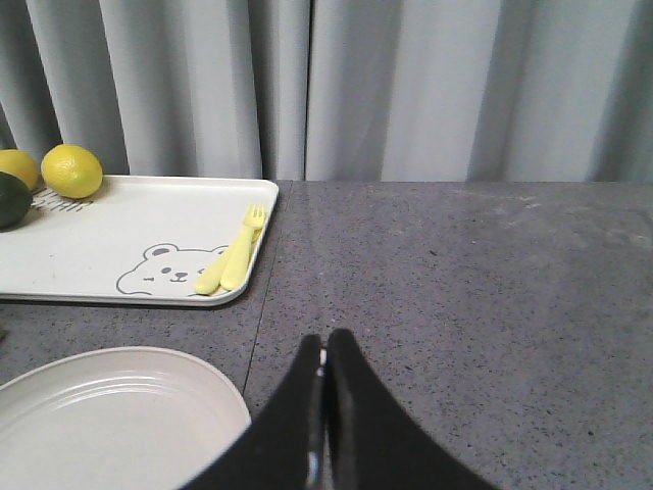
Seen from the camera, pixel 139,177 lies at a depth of 0.68 metres.
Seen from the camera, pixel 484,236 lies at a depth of 0.57 metres.
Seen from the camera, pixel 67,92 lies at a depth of 0.68 metres.
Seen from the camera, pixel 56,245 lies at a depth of 0.55 metres.
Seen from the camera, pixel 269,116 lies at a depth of 0.69 metres.
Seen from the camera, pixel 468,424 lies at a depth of 0.35 metres.
